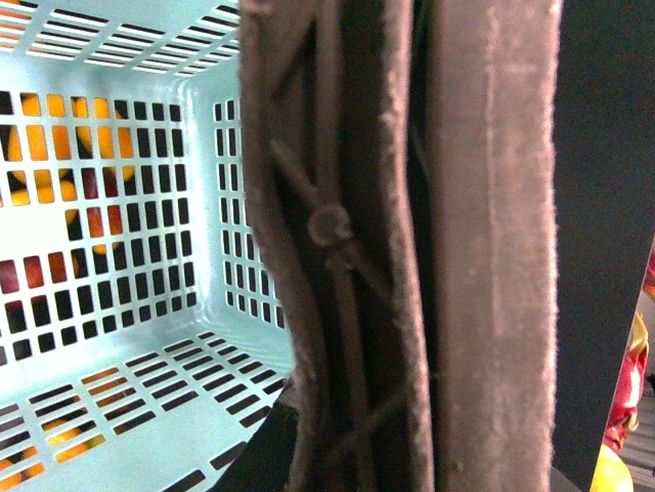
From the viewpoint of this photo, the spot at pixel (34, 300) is 0.27 meters away.
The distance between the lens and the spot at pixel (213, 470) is 0.22 meters.
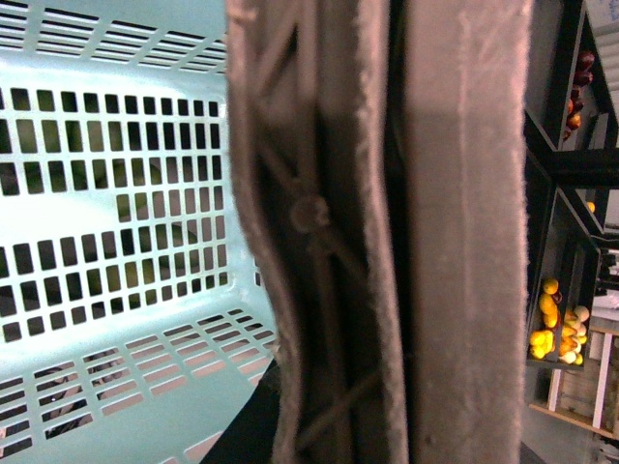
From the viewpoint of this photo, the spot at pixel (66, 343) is 0.28 meters away.
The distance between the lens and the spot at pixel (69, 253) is 0.28 meters.
